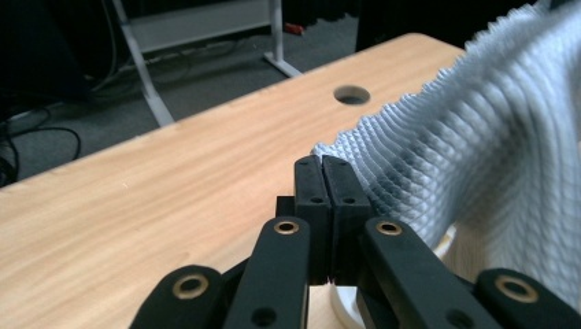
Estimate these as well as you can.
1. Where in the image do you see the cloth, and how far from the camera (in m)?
(480, 136), 0.091 meters
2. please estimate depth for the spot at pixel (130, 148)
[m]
0.333
